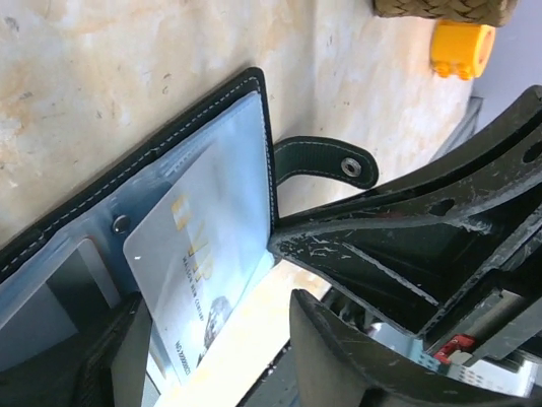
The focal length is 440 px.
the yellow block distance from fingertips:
12 inches
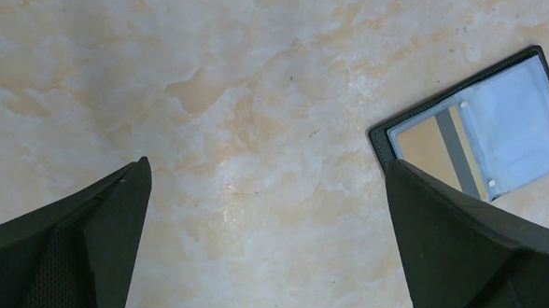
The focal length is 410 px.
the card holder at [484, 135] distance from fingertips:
9 inches
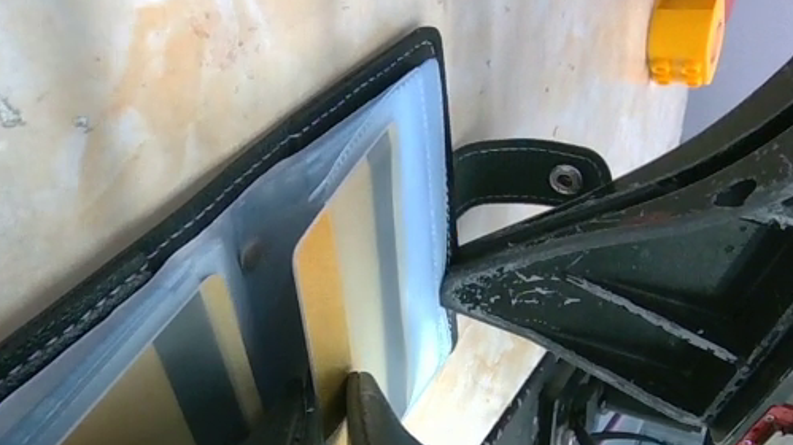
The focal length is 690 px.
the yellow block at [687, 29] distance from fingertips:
14 inches
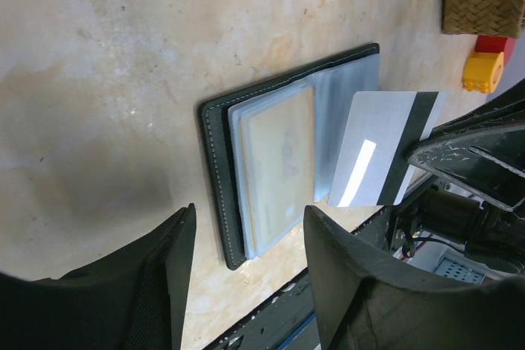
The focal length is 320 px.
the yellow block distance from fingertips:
16 inches
